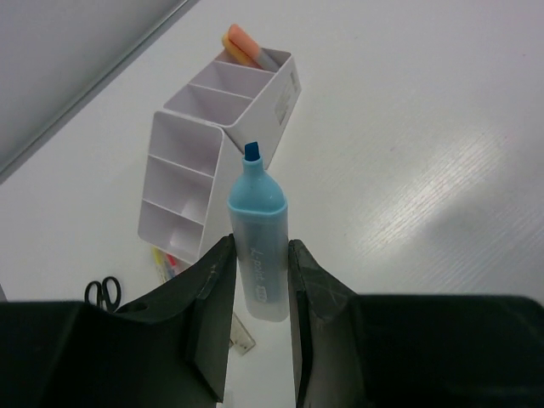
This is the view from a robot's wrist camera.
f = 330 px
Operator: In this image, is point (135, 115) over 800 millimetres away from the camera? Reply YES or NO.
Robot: NO
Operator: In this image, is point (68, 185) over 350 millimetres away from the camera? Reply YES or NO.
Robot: YES
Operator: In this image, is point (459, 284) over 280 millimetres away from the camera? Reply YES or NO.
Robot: YES
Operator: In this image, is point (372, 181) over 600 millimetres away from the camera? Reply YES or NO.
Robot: NO
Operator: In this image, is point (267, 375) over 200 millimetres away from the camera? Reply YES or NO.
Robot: YES
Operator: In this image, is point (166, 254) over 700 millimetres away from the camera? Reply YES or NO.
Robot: NO
